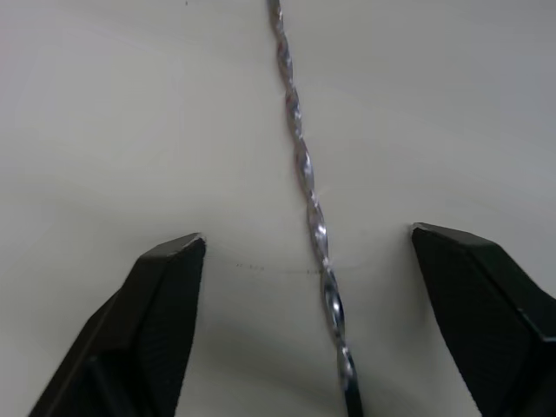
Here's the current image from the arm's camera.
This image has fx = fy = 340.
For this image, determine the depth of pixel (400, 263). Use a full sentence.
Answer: Pixel (400, 263) sits 9.8 cm from the camera.
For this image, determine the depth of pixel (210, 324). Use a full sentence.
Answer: Pixel (210, 324) sits 9.7 cm from the camera.
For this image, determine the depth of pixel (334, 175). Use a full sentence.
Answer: Pixel (334, 175) sits 10.5 cm from the camera.
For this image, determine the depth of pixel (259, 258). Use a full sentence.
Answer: Pixel (259, 258) sits 10.0 cm from the camera.
